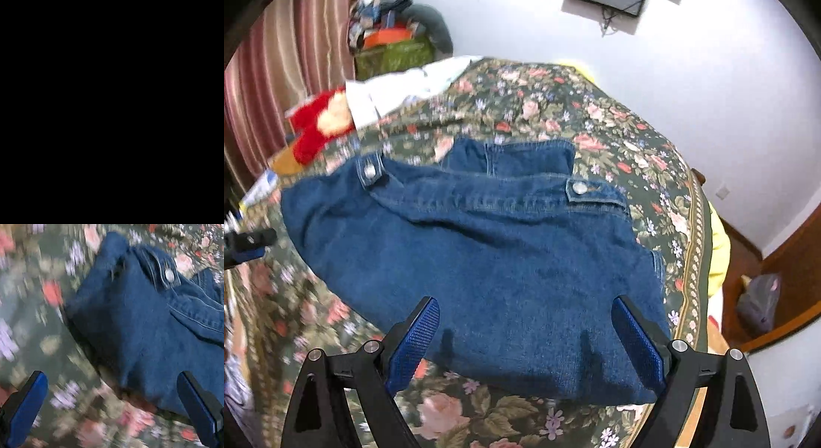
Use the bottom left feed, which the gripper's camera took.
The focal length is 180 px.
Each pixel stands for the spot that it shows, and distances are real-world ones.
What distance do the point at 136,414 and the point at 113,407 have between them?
36 mm

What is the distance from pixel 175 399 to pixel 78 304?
0.148 metres

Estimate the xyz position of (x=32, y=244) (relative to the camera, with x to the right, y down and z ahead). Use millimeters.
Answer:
(-75, -84, 146)

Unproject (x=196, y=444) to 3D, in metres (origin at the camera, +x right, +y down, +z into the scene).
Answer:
(0.117, 0.154, 0.206)

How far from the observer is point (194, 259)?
1.106 feet

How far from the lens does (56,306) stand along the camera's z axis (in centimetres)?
15.2

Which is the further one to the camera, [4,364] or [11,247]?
[11,247]

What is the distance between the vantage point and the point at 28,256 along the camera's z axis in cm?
14.0

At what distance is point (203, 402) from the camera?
0.079 metres

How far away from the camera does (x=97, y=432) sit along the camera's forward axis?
17.3 centimetres

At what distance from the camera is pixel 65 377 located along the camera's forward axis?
0.151 meters

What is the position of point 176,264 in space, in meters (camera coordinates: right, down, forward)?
(0.126, -0.139, 0.328)

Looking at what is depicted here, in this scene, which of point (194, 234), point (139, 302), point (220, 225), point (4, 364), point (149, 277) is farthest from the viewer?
point (220, 225)

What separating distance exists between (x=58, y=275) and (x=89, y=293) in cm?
3.4

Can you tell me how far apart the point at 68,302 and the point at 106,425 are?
131 millimetres

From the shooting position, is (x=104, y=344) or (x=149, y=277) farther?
(x=149, y=277)

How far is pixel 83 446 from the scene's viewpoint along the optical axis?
162 millimetres

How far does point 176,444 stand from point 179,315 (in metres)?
0.187

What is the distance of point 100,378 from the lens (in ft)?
0.587

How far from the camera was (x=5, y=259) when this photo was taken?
0.424 feet

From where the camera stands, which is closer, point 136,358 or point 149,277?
point 136,358

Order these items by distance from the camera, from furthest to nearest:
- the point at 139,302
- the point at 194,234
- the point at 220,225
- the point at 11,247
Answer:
the point at 220,225
the point at 194,234
the point at 139,302
the point at 11,247

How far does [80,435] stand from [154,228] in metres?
0.366
